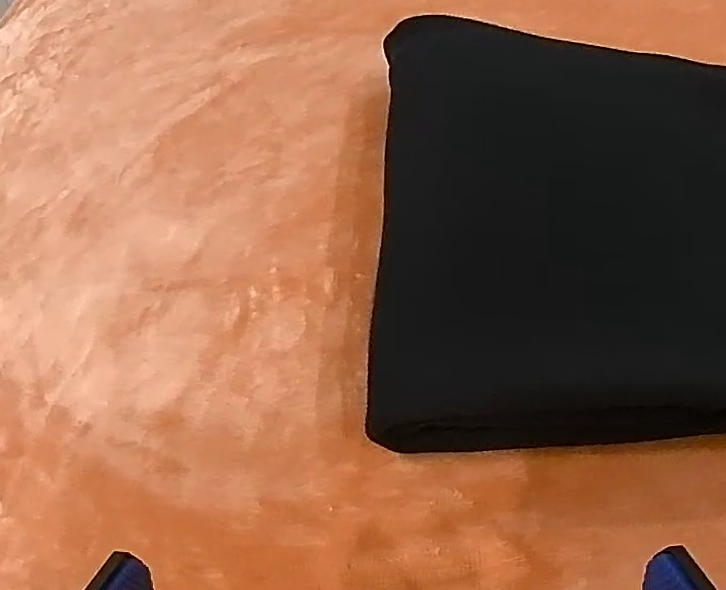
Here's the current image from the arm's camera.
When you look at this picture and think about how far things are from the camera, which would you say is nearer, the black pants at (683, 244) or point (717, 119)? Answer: That would be the black pants at (683, 244).
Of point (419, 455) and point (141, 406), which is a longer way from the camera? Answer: Farther: point (141, 406)
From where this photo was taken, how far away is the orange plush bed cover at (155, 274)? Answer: The orange plush bed cover at (155, 274) sits about 31.5 centimetres away.
